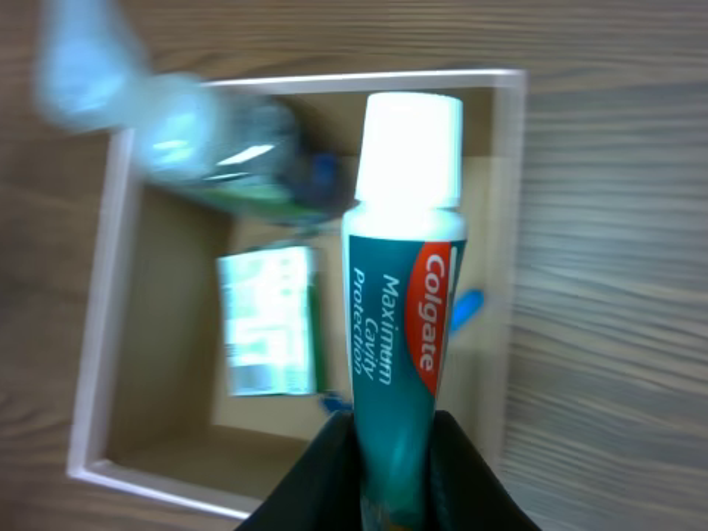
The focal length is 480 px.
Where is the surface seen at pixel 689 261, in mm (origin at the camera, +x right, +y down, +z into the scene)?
(176, -2, 238)

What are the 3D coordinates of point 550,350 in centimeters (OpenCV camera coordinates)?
(10.9, 4.7, 25.7)

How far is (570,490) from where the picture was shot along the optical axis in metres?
0.246

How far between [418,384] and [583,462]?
22.1cm

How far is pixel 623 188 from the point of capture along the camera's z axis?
0.831ft

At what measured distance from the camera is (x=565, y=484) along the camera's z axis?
0.810 ft

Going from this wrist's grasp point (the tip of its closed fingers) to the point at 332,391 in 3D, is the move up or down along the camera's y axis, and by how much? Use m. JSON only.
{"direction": "down", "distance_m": 0.043}

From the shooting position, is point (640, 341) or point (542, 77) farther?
point (542, 77)

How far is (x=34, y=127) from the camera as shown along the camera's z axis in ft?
1.343

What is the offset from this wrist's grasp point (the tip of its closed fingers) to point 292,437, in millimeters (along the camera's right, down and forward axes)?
(-43, 72, 205)

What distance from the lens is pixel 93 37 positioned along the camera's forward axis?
0.526 feet

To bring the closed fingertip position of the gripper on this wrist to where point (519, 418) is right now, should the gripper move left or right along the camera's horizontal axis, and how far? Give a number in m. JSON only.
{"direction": "right", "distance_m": 0.086}

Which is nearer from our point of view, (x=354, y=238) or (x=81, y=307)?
(x=354, y=238)

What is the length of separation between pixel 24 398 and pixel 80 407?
0.055m

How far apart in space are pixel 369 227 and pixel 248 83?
0.573ft

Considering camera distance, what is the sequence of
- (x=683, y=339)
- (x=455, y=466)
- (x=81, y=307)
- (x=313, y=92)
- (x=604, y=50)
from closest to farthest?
(x=455, y=466), (x=313, y=92), (x=683, y=339), (x=604, y=50), (x=81, y=307)

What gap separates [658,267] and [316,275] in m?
0.191

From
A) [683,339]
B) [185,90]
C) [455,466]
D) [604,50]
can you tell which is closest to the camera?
[455,466]

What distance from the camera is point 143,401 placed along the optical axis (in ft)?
0.851

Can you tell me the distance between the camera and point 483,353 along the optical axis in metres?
0.268

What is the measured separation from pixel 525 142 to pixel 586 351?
12.4cm

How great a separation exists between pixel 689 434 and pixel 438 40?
265mm

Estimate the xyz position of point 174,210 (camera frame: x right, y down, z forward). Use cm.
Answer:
(-9.8, -3.0, 26.9)

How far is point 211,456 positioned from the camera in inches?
10.43

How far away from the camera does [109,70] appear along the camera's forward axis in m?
0.163

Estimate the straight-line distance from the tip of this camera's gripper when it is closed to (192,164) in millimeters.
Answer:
157

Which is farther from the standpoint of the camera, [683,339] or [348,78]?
[683,339]
